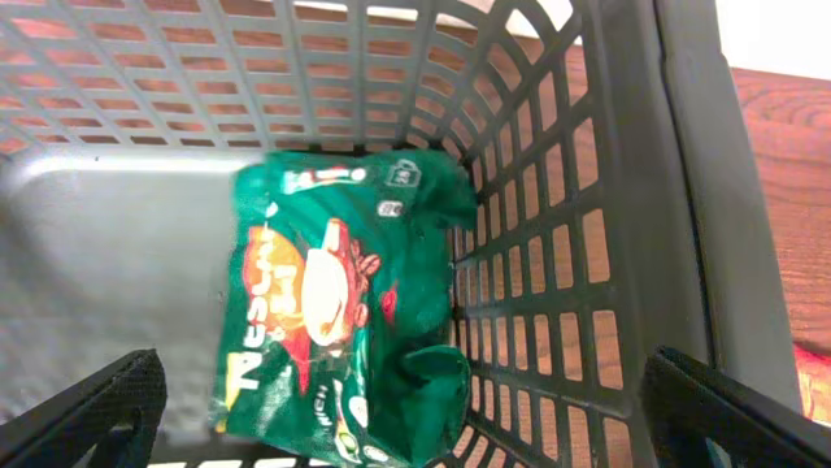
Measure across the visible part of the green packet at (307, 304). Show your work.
True size ≈ 13.5 cm
Edges: (229, 302), (450, 310)
Apparent size = √((450 - 229)² + (310 - 302)²) = 221 px
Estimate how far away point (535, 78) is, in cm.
19.5
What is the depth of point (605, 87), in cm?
14.4
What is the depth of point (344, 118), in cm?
30.1
